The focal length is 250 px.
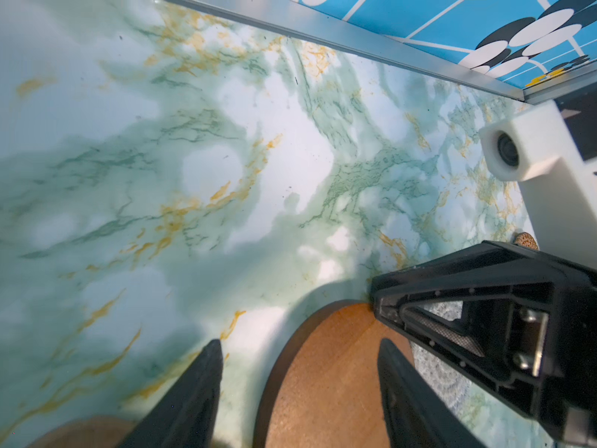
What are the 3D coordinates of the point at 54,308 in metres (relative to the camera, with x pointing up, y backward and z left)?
(-0.026, -0.082, 0.080)

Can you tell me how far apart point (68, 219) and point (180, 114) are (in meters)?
0.055

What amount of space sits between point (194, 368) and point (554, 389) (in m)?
0.149

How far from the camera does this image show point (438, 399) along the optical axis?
7.0cm

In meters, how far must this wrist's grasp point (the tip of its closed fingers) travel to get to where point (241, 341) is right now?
0.032

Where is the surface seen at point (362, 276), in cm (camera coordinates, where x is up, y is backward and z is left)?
(-3.1, -16.4, -4.1)

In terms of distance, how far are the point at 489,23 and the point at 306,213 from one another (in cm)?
30.0

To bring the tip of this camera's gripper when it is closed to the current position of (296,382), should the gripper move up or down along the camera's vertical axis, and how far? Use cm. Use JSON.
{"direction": "down", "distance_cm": 2.4}

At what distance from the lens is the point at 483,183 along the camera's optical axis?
287mm

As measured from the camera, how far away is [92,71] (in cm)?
9.0

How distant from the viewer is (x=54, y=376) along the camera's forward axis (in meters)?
0.082

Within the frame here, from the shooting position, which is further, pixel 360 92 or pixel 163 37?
pixel 360 92

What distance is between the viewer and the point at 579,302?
0.109m

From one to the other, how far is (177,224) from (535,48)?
49.1 centimetres

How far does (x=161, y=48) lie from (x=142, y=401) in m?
0.131

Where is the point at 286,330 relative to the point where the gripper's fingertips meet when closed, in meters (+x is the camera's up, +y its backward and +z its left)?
(-0.005, -0.033, 0.005)

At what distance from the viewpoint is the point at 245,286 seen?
0.393ft

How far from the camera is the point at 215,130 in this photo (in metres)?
0.115

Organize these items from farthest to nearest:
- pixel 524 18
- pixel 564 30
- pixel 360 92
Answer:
pixel 564 30
pixel 524 18
pixel 360 92

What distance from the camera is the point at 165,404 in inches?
2.60

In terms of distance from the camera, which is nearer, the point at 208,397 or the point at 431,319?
the point at 208,397

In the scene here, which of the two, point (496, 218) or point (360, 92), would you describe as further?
point (496, 218)

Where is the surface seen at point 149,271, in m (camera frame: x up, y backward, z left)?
(-0.017, -0.098, 0.058)

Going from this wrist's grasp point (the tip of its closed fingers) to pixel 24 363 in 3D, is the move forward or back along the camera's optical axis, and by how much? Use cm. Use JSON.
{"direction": "back", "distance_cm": 2.0}

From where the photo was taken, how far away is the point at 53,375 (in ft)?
0.268

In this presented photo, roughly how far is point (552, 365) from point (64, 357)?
0.615 ft

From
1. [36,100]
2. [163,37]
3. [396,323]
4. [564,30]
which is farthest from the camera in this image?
[564,30]
